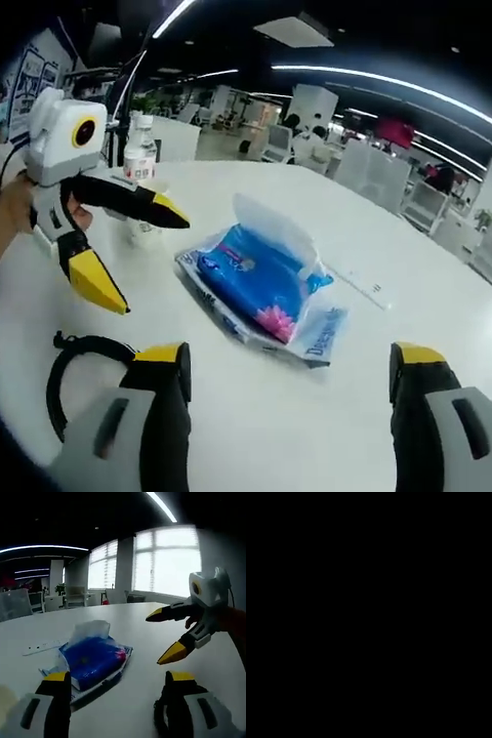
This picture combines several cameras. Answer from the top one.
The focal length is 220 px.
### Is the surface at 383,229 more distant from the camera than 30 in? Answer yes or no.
No.

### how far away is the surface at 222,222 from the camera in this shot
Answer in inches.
15.7 in.

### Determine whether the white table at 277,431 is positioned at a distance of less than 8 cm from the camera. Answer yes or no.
No.

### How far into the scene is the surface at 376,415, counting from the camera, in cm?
13.7 cm.

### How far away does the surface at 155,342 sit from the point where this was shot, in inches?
7.4 in.

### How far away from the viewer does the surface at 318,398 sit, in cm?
15.9 cm.

